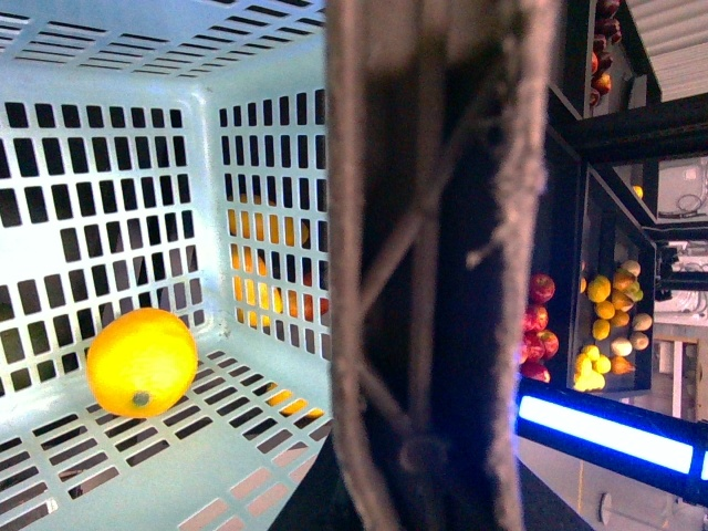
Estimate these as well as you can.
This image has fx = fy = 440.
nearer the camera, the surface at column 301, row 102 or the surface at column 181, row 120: the surface at column 301, row 102
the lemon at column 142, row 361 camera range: 0.263 m
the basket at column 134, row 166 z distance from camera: 0.291 m
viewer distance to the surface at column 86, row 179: 0.271 m
